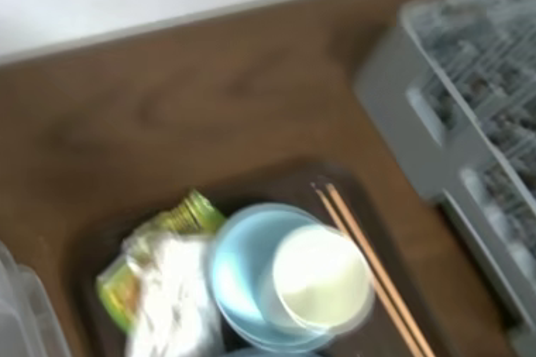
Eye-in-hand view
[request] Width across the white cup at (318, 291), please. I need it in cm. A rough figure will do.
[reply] 8 cm
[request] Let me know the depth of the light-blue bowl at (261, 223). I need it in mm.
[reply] 400 mm
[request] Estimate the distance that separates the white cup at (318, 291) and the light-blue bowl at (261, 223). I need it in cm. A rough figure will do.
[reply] 9 cm
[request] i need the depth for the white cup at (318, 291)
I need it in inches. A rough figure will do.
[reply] 13 in
